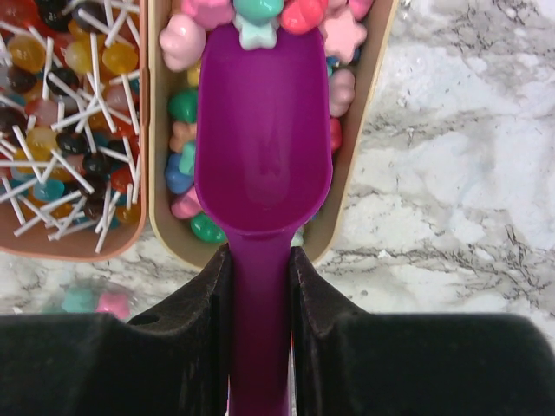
<question>I'm wondering how far the surface at [353, 124] is from the surface at [431, 152].
A) 2.1 centimeters
B) 4.1 centimeters
C) 1.1 centimeters
D) 7.7 centimeters</question>
<answer>D) 7.7 centimeters</answer>
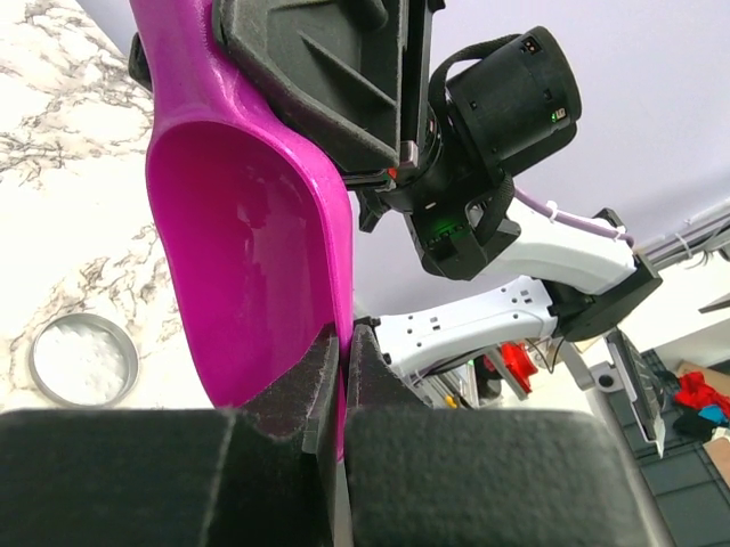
<question>I'm wondering how far the surface at [584, 63] is from the surface at [511, 268].
A) 11.6 centimeters
B) 21.7 centimeters
C) 40.4 centimeters
D) 75.4 centimeters</question>
<answer>C) 40.4 centimeters</answer>
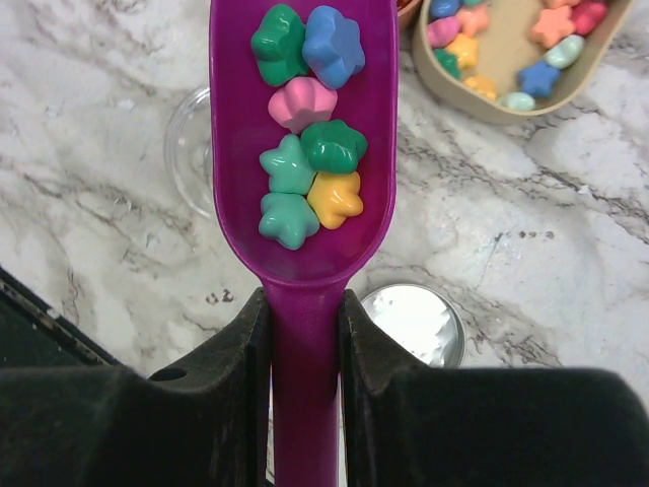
<question>I'm wondering how far the surface at [232, 244] is from the surface at [351, 166].
A) 4.8 centimeters
B) 3.3 centimeters</question>
<answer>A) 4.8 centimeters</answer>
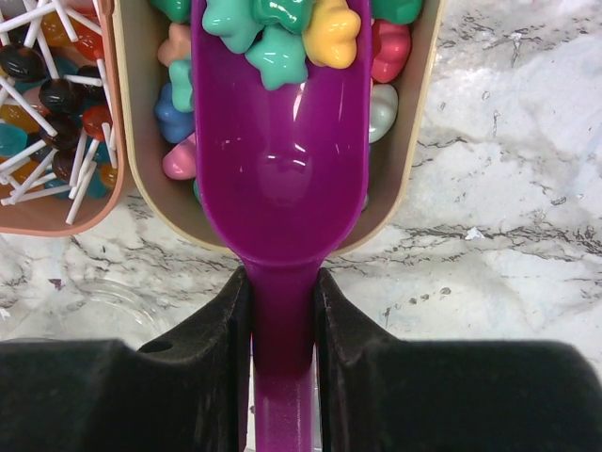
<question>I'm wondering how far the surface at [391, 225] is from the surface at [7, 186].
A) 12.8 centimeters
B) 18.5 centimeters
C) 38.8 centimeters
D) 26.8 centimeters</question>
<answer>B) 18.5 centimeters</answer>
